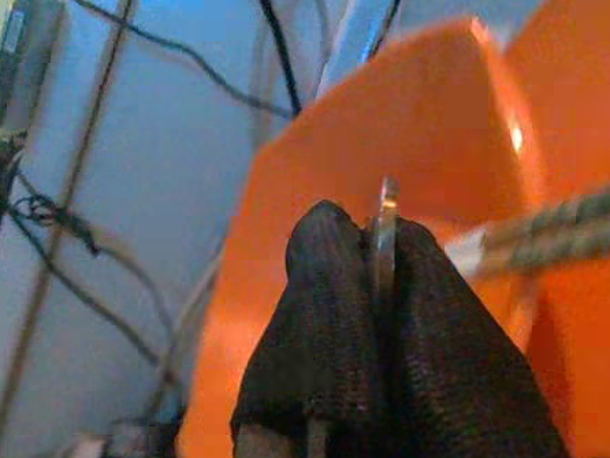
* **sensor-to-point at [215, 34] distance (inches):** 16.4
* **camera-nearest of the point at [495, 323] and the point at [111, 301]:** point at [495, 323]
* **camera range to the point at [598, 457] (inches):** 5.2
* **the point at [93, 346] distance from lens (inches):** 19.0
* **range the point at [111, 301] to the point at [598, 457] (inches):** 16.2
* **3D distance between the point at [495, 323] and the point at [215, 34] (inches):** 15.5
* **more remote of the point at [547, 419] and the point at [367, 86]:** point at [367, 86]
